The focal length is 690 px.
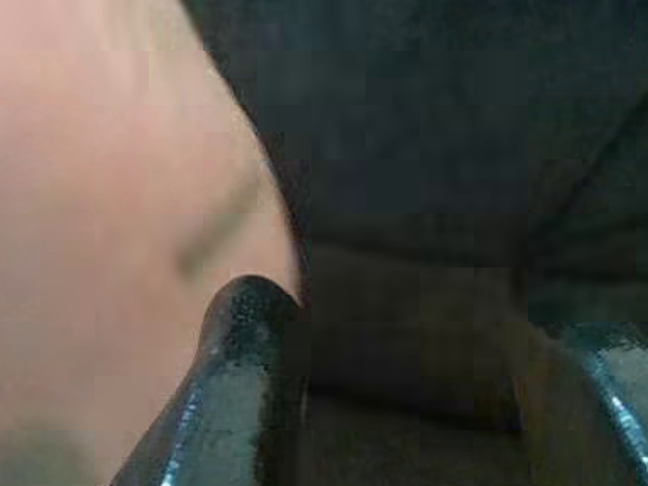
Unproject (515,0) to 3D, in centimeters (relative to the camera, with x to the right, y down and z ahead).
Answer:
(9.5, -12.0, 35.0)

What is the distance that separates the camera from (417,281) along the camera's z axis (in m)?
0.405

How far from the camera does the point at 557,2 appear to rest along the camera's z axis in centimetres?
34.8

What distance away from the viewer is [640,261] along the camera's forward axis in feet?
1.293

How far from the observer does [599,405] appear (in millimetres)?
67

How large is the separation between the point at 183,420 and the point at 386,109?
0.322 meters

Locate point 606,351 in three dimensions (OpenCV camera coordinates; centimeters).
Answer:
(2.9, 1.1, 7.0)

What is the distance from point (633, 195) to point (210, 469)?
14.54 inches

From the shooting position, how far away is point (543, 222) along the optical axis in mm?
385

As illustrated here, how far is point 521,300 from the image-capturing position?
410mm

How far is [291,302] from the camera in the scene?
3.28 inches

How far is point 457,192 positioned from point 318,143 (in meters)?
0.081

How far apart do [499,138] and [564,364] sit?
12.20 inches

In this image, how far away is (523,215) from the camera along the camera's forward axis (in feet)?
1.260

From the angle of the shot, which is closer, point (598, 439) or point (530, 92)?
point (598, 439)

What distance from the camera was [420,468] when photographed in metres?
0.425

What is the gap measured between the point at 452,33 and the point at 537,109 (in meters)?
0.059

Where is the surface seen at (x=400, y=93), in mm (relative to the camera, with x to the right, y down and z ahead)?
(40, -78, 365)

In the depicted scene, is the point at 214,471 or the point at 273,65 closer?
the point at 214,471

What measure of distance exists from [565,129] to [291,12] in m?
0.156
